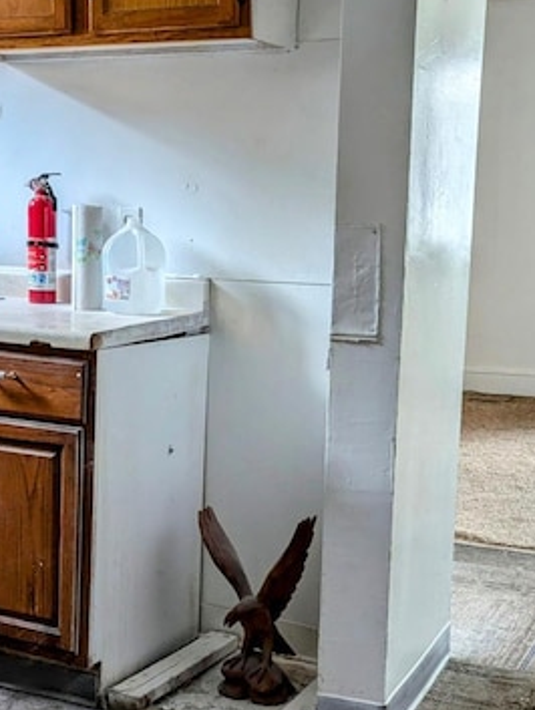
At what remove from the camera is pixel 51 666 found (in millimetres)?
2811

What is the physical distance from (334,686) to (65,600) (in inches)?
25.8

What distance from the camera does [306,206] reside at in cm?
310

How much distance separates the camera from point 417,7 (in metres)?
2.49

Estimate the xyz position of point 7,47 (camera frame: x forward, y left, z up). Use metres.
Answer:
(3.11, 0.68, 0.80)

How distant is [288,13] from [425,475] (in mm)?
1191

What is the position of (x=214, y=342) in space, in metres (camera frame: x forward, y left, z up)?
(3.21, 0.15, 0.03)

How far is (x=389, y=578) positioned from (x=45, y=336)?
94 centimetres

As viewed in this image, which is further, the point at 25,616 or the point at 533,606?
the point at 533,606

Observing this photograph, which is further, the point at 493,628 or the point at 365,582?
the point at 493,628

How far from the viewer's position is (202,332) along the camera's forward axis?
3169mm

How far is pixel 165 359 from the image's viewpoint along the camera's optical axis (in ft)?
9.81

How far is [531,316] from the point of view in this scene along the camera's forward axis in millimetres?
7180

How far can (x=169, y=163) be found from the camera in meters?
3.24

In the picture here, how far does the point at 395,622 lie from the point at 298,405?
0.70 metres

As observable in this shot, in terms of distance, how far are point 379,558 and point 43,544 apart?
79 cm

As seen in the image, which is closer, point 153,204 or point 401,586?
point 401,586

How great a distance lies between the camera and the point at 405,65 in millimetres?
2499

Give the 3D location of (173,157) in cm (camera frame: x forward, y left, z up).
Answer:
(324, 25, 53)

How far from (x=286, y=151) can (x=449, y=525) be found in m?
1.06

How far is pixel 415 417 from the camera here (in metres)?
2.71
